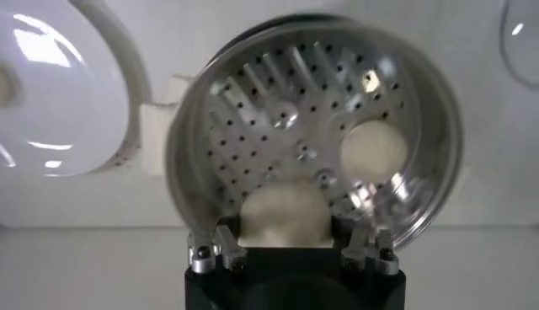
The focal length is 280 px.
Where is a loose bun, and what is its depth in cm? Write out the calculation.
Location: (373, 150)
Opposite edges: (340, 151), (408, 151)
Span in pixels = 408 - 340 = 68 px
Physical span ≈ 7.6 cm
Distance = focal length · physical span / span in pixels = 280 · 7.6 / 68 = 31.3 cm
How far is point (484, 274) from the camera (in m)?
0.511
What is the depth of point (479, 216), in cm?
61.8
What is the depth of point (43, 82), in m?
0.428
